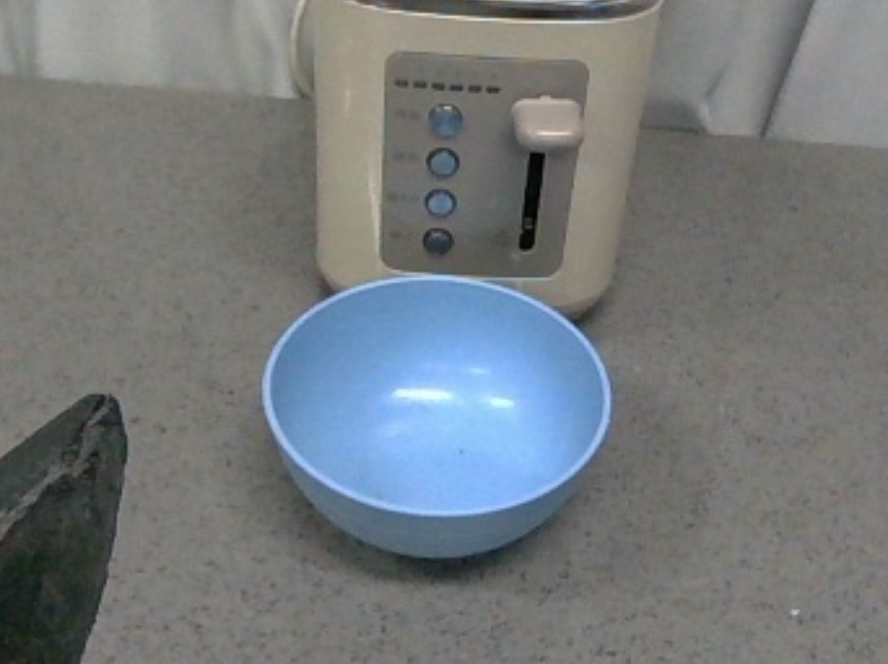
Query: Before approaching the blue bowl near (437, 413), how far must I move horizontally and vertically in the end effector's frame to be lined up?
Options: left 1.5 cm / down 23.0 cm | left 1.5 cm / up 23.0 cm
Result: left 1.5 cm / down 23.0 cm
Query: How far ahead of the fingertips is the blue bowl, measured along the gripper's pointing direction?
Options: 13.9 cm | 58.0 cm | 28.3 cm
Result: 28.3 cm
